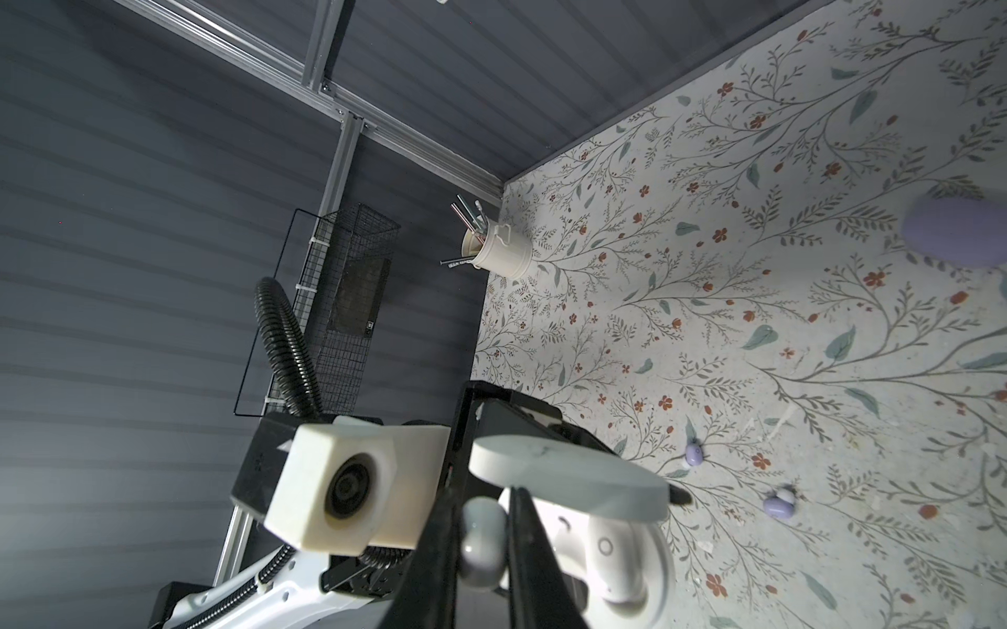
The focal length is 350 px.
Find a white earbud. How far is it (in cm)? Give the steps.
Location: (613, 579)
Endpoints: (586, 560), (640, 559)
Span in the image = sqrt((640 - 586)**2 + (560 - 559)**2) = 54 px
Real span ~ 1.5 cm
Depth = focal length * real span / span in the image = 350 * 1.5 / 54 = 9.7 cm
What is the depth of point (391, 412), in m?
0.762
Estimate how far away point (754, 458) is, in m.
0.347
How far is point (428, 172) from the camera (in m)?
0.830
